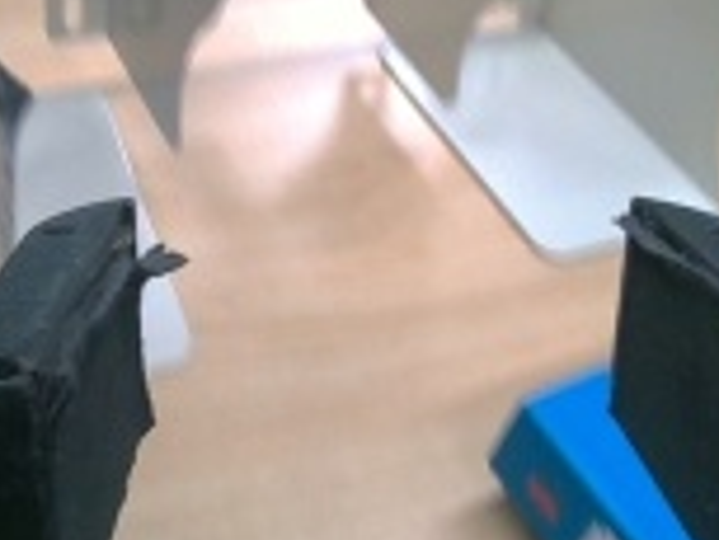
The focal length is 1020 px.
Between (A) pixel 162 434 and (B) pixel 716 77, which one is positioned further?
(B) pixel 716 77

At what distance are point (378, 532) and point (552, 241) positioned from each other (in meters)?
0.14

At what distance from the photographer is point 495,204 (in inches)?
15.26

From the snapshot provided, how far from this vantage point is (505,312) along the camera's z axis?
1.150 feet

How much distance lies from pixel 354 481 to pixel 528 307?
0.10m

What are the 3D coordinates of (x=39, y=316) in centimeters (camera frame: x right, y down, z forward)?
(-2.5, 0.4, 7.9)

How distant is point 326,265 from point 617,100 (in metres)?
0.17

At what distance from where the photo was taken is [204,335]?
12.55 inches

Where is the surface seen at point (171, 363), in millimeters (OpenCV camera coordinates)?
(-58, 28, 309)

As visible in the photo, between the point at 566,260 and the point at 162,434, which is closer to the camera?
the point at 162,434

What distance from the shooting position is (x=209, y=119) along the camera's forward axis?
15.44 inches

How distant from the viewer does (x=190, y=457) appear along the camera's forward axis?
289 millimetres

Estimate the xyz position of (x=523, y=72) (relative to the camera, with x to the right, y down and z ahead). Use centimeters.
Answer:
(7.1, -8.7, 44.9)

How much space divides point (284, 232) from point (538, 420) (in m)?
0.13

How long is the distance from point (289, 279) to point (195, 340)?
0.04 m

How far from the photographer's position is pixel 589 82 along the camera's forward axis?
17.79 inches

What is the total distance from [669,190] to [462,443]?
15.8 cm

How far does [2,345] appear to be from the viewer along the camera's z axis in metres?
0.07

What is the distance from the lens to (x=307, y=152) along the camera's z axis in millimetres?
390

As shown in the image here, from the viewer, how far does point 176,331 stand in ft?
1.04
